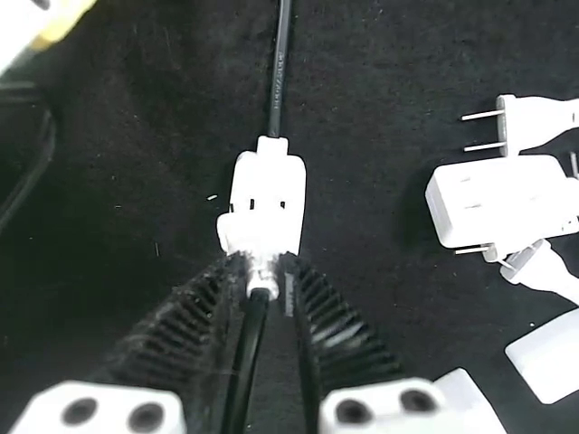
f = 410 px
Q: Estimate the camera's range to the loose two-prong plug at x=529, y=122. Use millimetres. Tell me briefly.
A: Estimated at 156 millimeters.
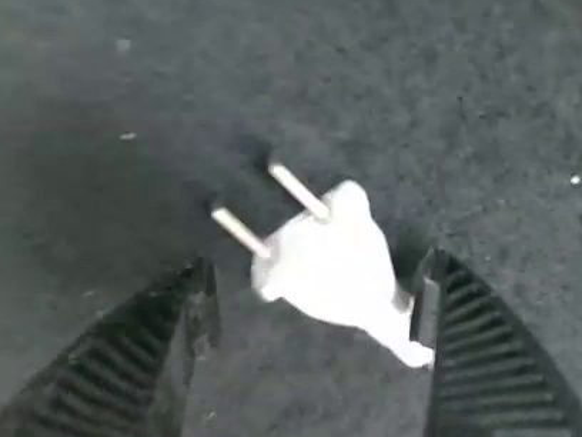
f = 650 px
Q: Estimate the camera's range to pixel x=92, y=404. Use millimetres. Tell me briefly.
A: Estimated at 91 millimeters.
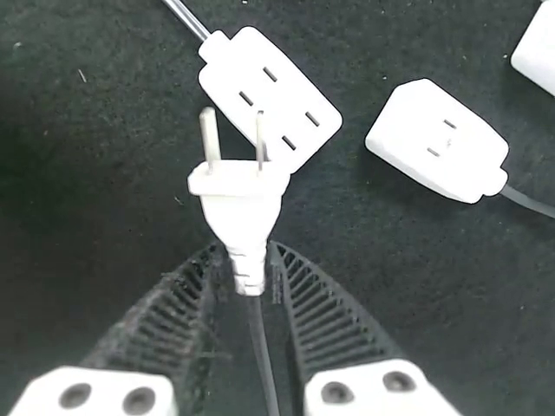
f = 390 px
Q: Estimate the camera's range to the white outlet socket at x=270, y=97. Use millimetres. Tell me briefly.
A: Estimated at 139 millimeters.
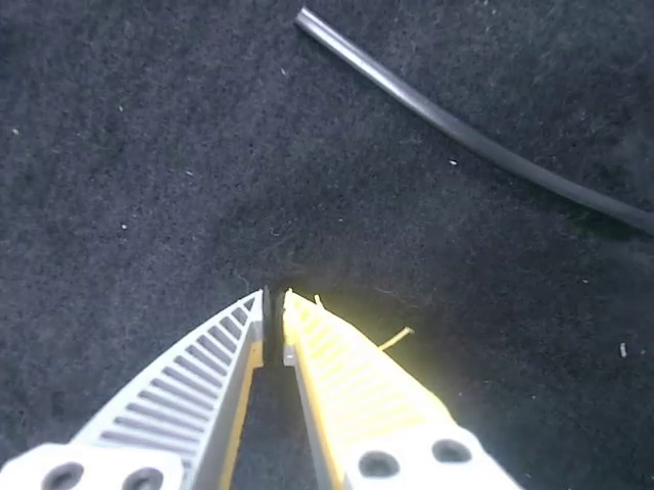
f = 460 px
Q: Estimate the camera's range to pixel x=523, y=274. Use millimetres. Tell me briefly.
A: Estimated at 121 millimeters.
